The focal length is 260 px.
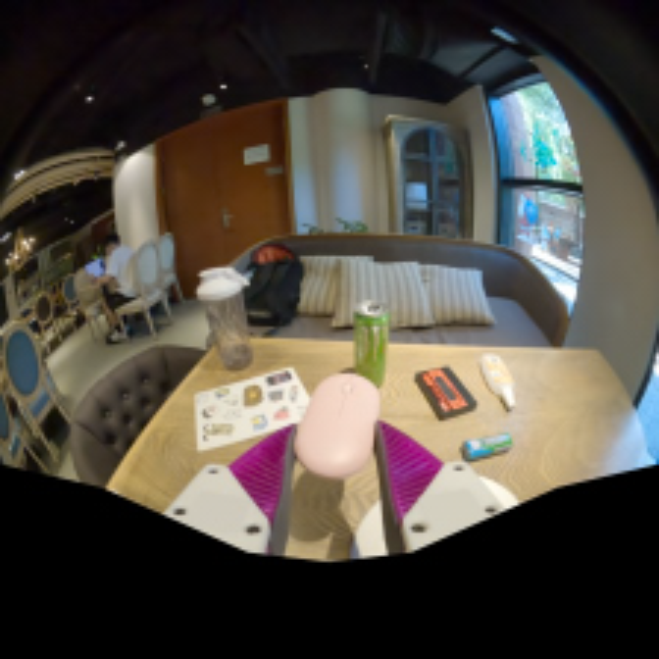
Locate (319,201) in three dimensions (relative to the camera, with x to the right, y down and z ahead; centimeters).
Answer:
(-11.8, -139.7, 258.8)

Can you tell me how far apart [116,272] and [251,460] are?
9.349ft

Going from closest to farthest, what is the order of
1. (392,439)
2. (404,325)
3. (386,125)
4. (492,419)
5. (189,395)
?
(392,439)
(492,419)
(189,395)
(404,325)
(386,125)

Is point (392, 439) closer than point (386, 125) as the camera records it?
Yes

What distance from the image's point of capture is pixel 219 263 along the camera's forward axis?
3041mm

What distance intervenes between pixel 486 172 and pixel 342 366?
231.7 centimetres

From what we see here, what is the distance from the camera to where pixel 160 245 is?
2332mm

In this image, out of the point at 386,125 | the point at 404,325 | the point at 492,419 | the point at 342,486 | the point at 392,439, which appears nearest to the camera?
the point at 392,439

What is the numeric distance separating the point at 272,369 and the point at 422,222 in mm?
2349

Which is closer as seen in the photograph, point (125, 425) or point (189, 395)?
point (189, 395)

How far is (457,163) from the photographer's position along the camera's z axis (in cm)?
195.7

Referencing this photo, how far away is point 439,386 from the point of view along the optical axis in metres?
0.42

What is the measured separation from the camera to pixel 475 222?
204.9cm

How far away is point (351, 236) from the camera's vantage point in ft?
4.75

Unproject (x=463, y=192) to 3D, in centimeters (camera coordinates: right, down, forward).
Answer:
(137.8, -140.7, 212.2)

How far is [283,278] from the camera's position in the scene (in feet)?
4.37

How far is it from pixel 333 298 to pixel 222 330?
0.83 meters

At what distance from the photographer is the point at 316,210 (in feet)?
8.71

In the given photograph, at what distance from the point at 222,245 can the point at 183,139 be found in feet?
5.58

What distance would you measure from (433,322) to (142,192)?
3.79 metres

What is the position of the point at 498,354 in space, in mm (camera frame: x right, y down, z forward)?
(395, 60, 507)

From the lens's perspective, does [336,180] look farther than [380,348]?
Yes

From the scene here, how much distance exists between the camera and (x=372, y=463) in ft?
1.04
